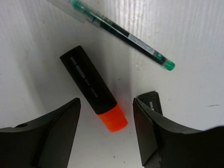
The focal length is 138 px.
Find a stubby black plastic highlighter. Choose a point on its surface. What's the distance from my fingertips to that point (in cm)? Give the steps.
Where the fingertips would meet: pixel (106, 101), depth ~ 14.9 cm
Stubby black plastic highlighter: pixel (89, 86), depth ~ 13.8 cm
Forward = object depth - fingertip depth = 13.8 - 14.9 = -1.1 cm
Right of the fingertips ~ -1.7 cm
Down from the fingertips ~ -1.6 cm
Distance = sqrt(forward**2 + right**2 + down**2) = sqrt((-1.1)**2 + (-1.7)**2 + (-1.6)**2) = 2.6 cm
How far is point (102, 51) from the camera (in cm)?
13.7
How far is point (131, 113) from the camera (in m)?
0.17
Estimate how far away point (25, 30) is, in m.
0.12
